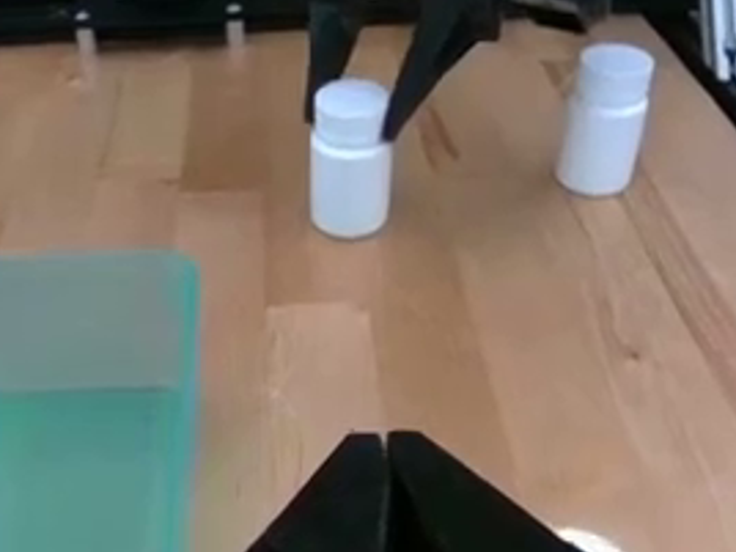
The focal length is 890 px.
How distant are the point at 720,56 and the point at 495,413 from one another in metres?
0.351

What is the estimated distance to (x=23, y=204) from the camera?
0.477m

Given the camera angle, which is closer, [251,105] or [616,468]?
[616,468]

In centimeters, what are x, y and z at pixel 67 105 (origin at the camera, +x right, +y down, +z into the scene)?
(-19.5, -11.0, 56.4)

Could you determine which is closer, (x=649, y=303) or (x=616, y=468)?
(x=616, y=468)

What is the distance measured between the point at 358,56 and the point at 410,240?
211 millimetres

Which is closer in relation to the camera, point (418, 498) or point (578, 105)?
point (418, 498)

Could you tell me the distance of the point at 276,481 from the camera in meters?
0.337

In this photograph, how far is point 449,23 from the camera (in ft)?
1.349

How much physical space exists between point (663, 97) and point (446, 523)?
550mm

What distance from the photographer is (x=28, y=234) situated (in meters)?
0.454

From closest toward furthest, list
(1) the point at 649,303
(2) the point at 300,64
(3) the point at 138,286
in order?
(3) the point at 138,286 < (1) the point at 649,303 < (2) the point at 300,64

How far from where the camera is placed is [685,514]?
0.334 metres

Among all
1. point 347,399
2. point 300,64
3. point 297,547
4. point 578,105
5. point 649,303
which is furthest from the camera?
point 300,64

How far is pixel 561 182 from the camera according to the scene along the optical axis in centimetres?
50.3

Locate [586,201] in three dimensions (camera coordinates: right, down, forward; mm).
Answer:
(115, -39, 492)

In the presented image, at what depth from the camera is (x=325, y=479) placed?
0.293 feet

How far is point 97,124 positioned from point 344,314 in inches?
9.24

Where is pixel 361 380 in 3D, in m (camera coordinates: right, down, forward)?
(-0.004, 0.045, 0.381)

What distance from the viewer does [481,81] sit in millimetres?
596

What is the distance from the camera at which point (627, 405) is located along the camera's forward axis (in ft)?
1.235

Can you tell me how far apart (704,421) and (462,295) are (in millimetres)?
118

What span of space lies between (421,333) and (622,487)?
10.9cm
